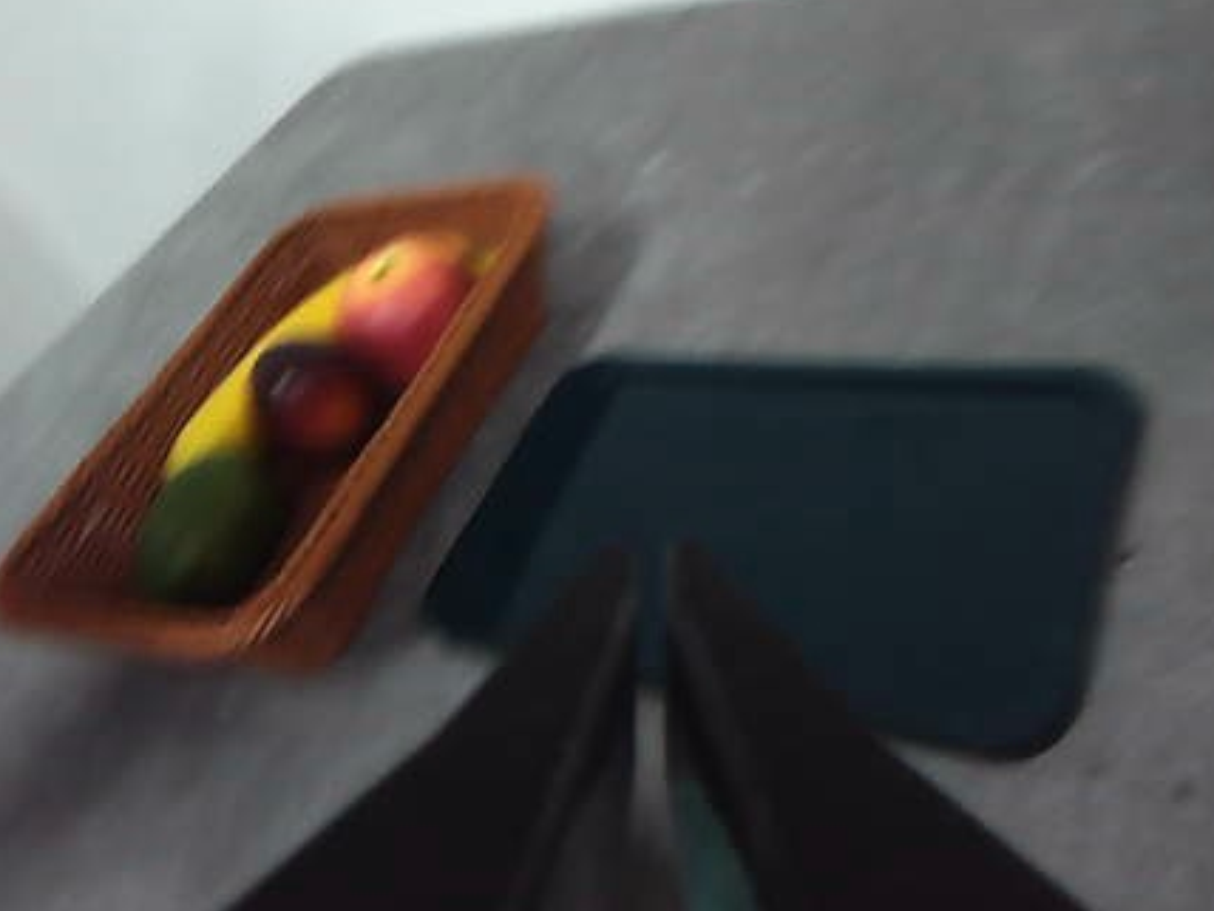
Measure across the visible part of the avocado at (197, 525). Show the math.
Real size ≈ 5.6 cm
Edge pixels: (153, 503), (267, 560)
Size in pixels = √((267 - 153)² + (560 - 503)²) = 127 px
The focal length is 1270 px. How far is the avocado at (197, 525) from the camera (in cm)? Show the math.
Depth = focal length · real size / size in pixels = 1270 · 5.6 / 127 = 56.0 cm
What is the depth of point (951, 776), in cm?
39.1
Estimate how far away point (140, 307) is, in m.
0.88
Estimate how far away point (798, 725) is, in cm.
8.6
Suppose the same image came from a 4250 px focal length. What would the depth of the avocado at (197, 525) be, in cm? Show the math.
Depth = focal length · real size / size in pixels = 4250 · 5.6 / 127 = 187.4 cm
